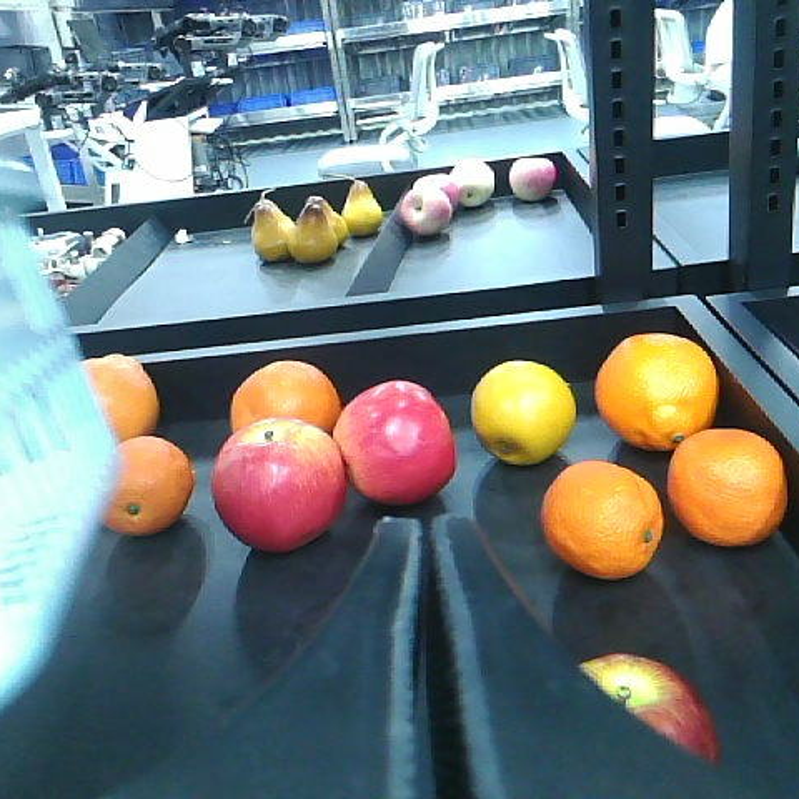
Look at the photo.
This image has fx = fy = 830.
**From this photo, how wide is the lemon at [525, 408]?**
roughly 8.0 cm

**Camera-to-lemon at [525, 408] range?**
Its depth is about 63.2 cm.

